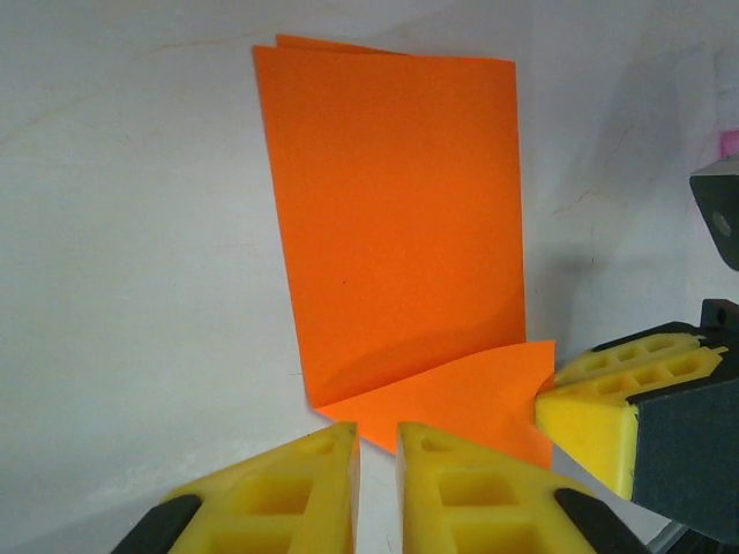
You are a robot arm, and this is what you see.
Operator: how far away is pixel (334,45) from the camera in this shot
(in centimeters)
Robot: 13.0 cm
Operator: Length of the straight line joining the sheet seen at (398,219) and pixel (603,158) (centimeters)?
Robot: 14.2 cm
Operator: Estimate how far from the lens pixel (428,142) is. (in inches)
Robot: 6.1 in
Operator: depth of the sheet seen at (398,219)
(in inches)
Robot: 5.9 in
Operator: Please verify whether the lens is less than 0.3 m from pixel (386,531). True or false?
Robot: true
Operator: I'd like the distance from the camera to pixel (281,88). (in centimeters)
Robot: 12.1 cm
